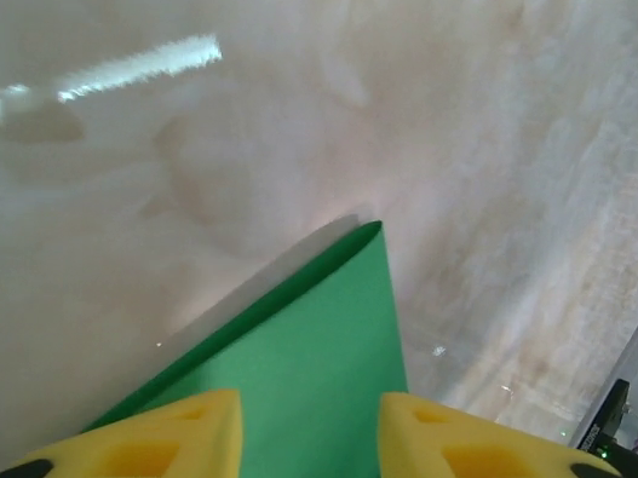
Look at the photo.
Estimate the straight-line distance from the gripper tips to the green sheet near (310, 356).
about 3.2 centimeters
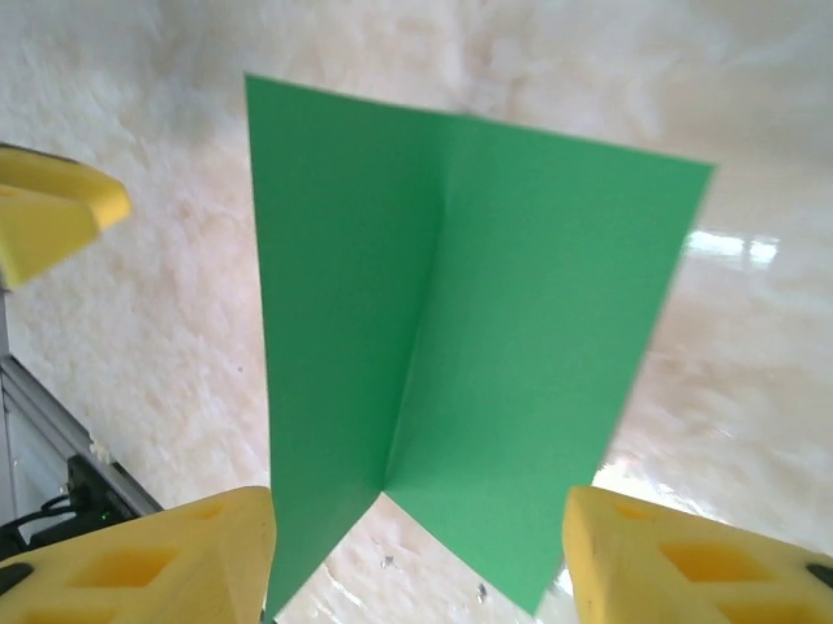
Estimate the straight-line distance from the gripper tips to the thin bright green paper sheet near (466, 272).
about 13.9 centimeters
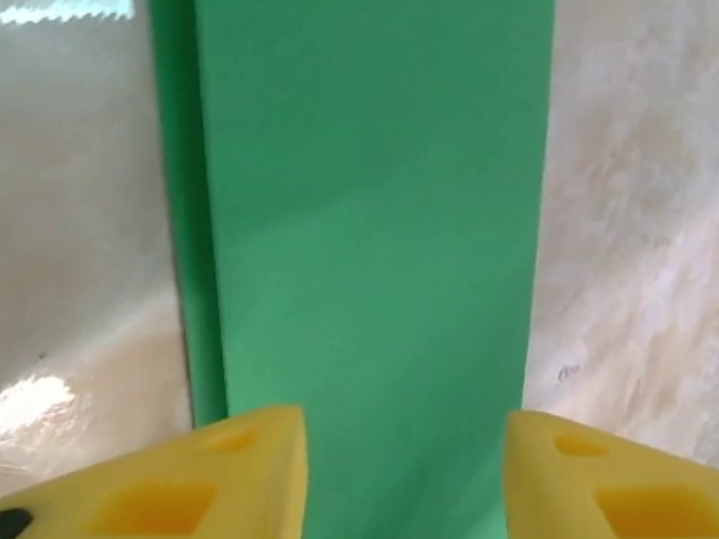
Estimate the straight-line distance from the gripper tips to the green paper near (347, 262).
about 3.8 centimeters
